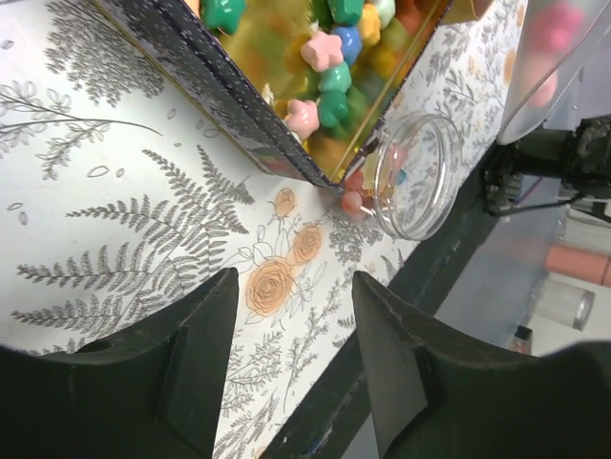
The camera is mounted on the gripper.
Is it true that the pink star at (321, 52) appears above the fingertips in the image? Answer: Yes.
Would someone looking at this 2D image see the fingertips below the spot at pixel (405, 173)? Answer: Yes.
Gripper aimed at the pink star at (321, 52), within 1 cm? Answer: No
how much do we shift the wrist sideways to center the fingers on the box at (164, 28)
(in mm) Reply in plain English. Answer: Centering the tool tip on the box at (164, 28) calls for a sideways translation of 47 mm left.
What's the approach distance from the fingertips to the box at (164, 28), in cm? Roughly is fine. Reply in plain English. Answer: The fingertips would draw even with the box at (164, 28) after a forward move of 6 cm.
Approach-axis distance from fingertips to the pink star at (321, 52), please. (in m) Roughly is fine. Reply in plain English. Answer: Moving straight along its axis, the tool tip reaches the level of the pink star at (321, 52) after 0.13 m.
